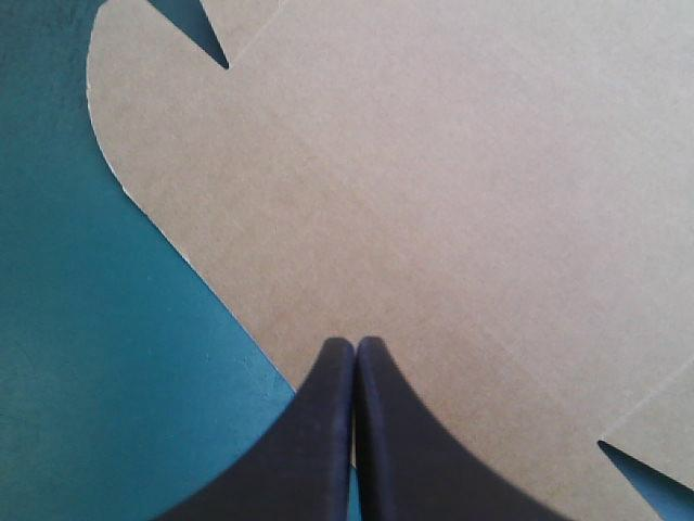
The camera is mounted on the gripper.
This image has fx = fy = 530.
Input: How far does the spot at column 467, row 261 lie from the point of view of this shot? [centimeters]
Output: Around 27.6cm.
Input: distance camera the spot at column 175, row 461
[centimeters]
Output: That's 27.8cm.
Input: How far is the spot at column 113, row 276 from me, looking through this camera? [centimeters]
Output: It's roughly 30.9cm from the lens.
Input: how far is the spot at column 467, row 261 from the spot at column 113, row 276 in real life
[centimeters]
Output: About 19.9cm, straight-line.
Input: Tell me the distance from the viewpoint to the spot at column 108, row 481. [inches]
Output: Looks like 10.9in.
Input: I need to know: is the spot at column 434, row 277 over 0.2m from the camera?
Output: Yep.
